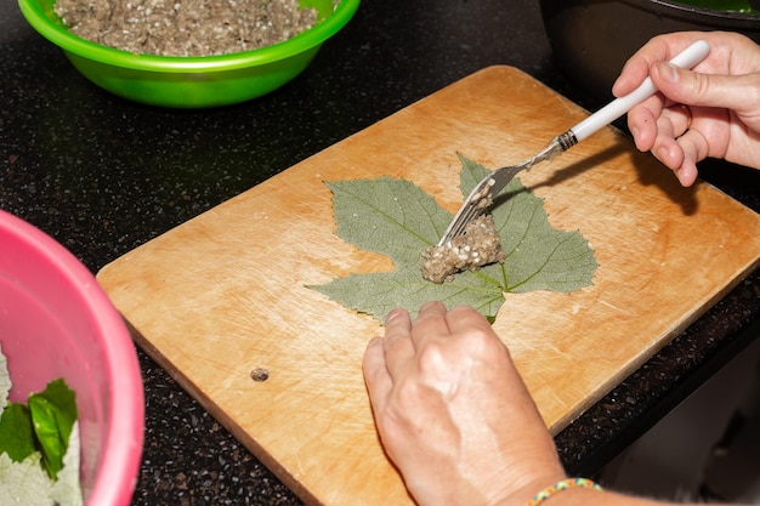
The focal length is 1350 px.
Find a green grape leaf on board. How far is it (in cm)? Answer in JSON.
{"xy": [426, 223], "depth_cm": 73.7}
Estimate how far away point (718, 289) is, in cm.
71.3
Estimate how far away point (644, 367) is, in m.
0.69
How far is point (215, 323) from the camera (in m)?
0.68
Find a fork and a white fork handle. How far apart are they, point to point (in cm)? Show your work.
Fork: pixel (562, 145), depth ≈ 73.6 cm
White fork handle: pixel (637, 94), depth ≈ 72.8 cm
Gap in the image plane ≈ 4.8 cm
Depth gap = 73.6 - 72.8 = 0.8 cm
Distance = sqrt(gap in the image plane^2 + depth gap^2) = sqrt(4.8^2 + 0.8^2) = 4.9 cm
